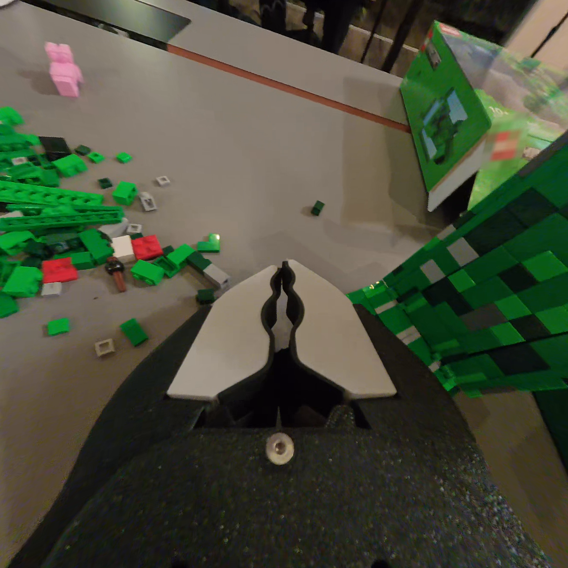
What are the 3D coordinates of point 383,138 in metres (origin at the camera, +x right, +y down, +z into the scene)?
(0.127, -0.187, 0.306)

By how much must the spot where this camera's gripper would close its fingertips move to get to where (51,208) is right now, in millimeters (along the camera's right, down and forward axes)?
(-151, -40, 12)

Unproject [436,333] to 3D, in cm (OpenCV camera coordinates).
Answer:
(7.5, 2.4, 11.7)

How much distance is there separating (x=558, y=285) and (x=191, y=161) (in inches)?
9.84

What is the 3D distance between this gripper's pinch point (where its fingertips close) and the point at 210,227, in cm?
8.1

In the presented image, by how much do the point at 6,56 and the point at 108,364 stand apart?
1.094ft

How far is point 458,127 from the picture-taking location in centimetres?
23.7

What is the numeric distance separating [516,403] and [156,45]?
538 mm

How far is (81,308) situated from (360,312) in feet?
0.523

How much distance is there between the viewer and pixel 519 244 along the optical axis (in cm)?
7.9

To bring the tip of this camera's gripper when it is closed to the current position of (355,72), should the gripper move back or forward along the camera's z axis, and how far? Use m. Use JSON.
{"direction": "forward", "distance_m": 0.240}

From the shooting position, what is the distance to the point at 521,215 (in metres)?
0.076

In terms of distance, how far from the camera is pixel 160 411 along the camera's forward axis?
0.198ft

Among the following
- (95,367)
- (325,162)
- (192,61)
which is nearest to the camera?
(95,367)

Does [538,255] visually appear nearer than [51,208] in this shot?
Yes

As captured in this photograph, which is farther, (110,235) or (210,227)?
(210,227)

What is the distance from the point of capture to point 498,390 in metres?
0.099

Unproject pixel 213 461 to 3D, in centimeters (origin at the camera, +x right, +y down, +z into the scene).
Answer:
(-1.4, 3.6, 4.8)

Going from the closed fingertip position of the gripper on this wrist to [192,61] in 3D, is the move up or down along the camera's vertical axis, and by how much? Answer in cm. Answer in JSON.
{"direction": "up", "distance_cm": 27.0}

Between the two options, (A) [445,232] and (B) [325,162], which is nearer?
(A) [445,232]

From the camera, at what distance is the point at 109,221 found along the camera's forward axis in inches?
6.32

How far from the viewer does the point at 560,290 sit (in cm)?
7.3

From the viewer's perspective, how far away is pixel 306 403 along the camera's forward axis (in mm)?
74

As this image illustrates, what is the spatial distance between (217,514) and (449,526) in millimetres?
39

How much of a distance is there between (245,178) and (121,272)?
0.437 feet

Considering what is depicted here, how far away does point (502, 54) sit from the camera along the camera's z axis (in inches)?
12.24

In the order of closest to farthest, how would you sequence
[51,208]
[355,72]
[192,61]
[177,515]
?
[177,515]
[51,208]
[192,61]
[355,72]
